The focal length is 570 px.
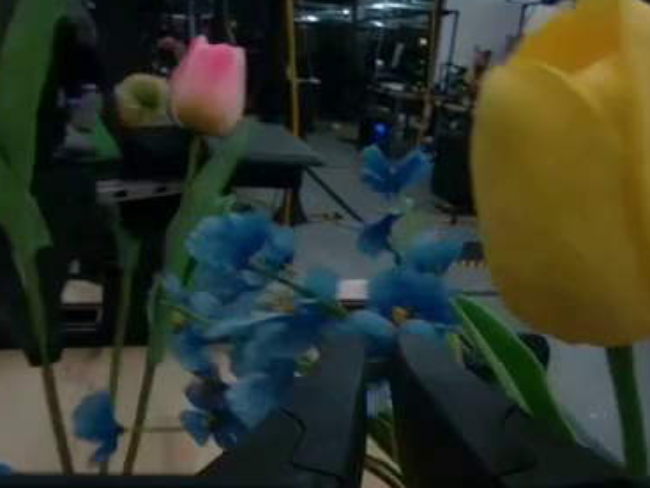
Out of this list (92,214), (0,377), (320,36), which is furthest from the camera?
(320,36)

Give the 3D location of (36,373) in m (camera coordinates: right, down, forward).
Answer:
(-0.272, 0.122, 0.535)

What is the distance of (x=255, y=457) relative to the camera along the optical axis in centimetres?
6.0

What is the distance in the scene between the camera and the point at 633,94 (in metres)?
0.071

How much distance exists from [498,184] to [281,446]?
45 mm

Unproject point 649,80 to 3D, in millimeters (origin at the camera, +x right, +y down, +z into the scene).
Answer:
(40, -20, 72)

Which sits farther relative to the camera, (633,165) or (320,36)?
(320,36)

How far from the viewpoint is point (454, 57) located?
5140 mm

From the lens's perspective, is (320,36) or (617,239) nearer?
(617,239)

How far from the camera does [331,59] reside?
5.168m

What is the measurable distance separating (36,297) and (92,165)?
0.231 ft

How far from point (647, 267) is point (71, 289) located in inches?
28.10

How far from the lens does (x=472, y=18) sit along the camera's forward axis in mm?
5072

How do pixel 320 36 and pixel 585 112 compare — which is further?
pixel 320 36

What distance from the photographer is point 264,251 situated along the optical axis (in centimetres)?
19.2

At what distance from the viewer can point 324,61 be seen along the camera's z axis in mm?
5167

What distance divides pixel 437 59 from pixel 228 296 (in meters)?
5.330

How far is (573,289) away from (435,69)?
17.739ft

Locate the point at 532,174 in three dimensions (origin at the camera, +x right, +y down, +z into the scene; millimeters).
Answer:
(27, -9, 76)

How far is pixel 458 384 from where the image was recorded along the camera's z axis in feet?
0.266

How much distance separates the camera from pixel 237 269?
190 mm

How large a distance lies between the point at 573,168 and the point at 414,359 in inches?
1.51

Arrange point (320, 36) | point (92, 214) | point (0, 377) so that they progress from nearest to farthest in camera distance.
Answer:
1. point (92, 214)
2. point (0, 377)
3. point (320, 36)
